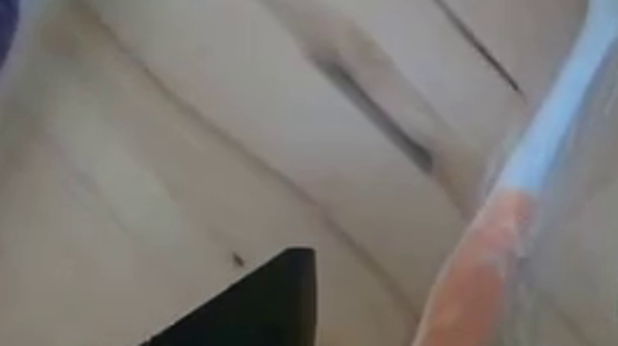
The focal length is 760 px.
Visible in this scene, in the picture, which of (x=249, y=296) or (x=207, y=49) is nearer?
(x=249, y=296)

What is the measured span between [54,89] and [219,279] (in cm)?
4.2

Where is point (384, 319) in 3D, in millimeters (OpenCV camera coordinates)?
(13, 24, 124)

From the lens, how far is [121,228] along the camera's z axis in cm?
12.9

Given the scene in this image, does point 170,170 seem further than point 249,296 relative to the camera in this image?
Yes

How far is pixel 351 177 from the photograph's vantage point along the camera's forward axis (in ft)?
0.414

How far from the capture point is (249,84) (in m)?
0.129

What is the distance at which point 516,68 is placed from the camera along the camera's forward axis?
4.91 inches

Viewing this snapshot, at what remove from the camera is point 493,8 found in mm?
126

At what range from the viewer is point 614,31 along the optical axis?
12.3cm

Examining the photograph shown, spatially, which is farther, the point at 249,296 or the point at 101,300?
the point at 101,300

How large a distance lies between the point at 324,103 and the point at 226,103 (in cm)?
1.6

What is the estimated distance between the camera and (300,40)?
0.128 metres

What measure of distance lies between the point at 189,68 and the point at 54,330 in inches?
1.90

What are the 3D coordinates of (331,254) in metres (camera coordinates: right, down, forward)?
(0.004, 0.013, 0.126)

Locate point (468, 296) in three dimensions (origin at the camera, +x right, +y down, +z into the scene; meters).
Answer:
(0.027, 0.020, 0.123)

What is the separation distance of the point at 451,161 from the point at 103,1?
65 millimetres

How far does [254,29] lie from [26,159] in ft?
0.143

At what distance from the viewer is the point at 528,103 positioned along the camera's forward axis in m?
0.124

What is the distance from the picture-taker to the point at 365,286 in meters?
0.125
